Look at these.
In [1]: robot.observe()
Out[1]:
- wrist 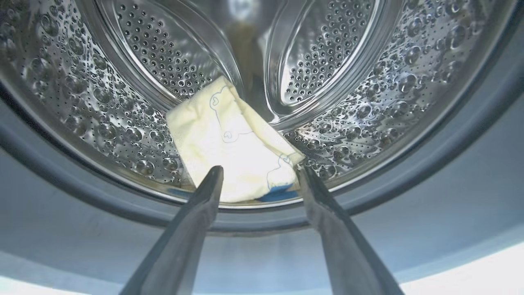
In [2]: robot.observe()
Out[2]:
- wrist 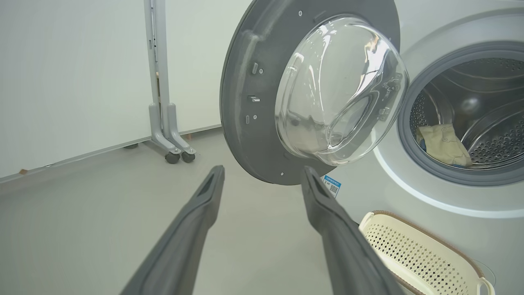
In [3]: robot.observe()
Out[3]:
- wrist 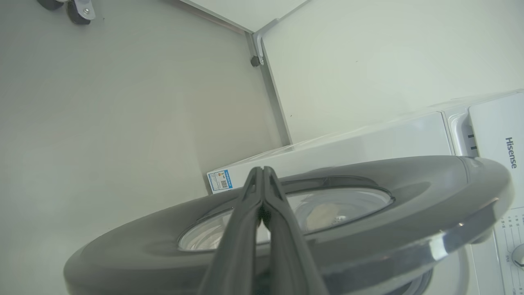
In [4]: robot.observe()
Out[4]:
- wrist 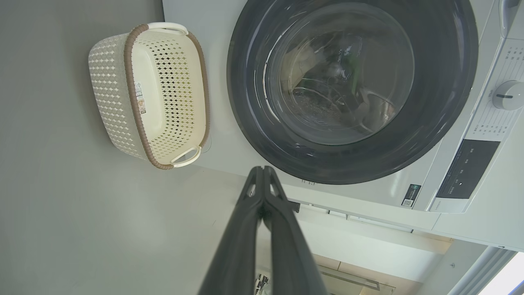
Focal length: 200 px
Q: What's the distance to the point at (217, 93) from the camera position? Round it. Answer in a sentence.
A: The point at (217, 93) sits about 51 cm away.
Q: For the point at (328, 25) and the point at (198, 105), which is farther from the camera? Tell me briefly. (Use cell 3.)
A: Farther: the point at (328, 25)
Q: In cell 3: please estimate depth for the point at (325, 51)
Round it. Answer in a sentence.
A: It's 101 cm away.
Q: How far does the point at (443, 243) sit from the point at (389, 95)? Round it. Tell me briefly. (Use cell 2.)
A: Around 46 cm, point to point.
